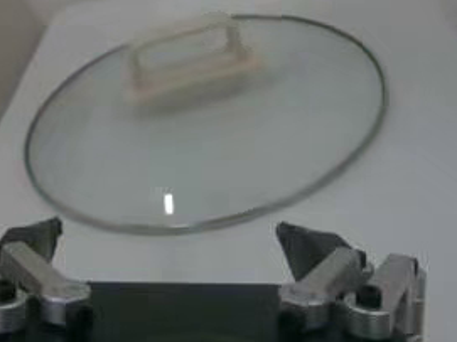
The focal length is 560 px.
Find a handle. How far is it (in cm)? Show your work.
Location: (231, 61)
Endpoints: (130, 72), (241, 39)
Size in the image = √((241 − 130)² + (72 − 39)²) = 116 px
Real size ≈ 8.8 cm
Depth = focal length × real size / size in the image = 560 × 8.8 / 116 = 42.5 cm
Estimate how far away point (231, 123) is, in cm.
40.6
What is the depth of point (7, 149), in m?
0.455
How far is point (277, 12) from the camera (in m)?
0.547
